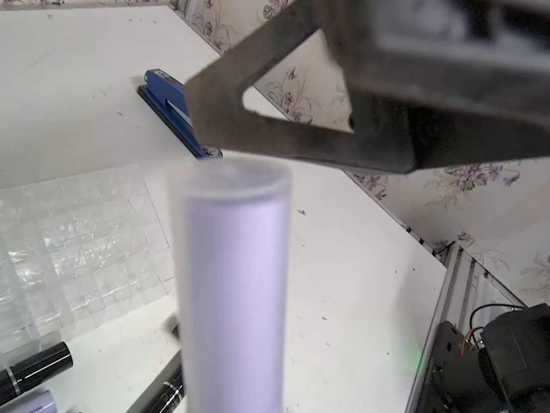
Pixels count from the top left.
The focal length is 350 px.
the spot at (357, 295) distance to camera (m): 0.472
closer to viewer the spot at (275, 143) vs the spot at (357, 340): spot at (275, 143)
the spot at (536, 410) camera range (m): 0.343
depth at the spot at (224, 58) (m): 0.093
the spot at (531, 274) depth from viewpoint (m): 0.668
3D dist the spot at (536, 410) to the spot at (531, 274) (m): 0.389
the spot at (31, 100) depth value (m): 0.390
